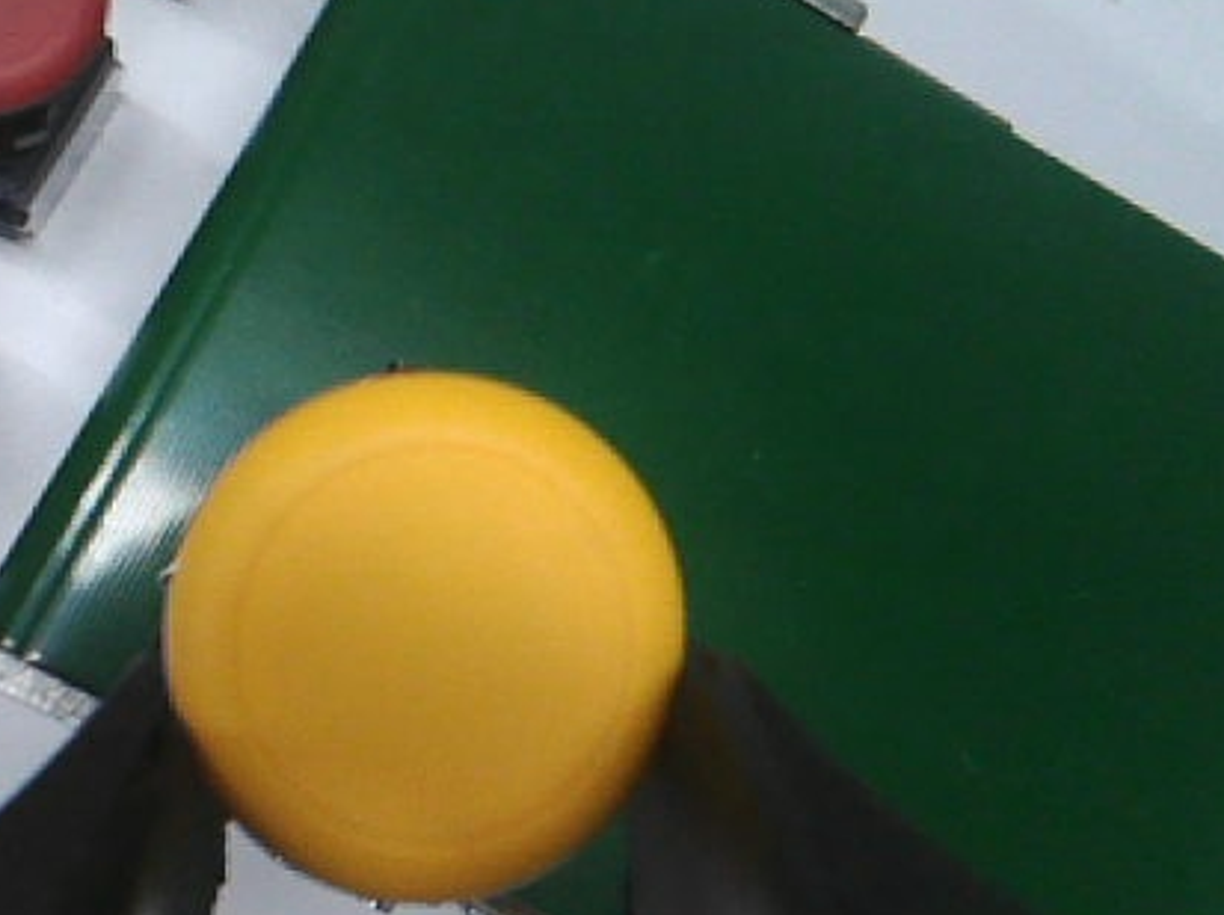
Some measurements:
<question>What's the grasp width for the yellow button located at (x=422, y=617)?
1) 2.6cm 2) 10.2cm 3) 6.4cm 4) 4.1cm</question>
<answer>4) 4.1cm</answer>
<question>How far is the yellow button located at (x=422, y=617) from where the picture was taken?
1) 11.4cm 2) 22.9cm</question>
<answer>1) 11.4cm</answer>
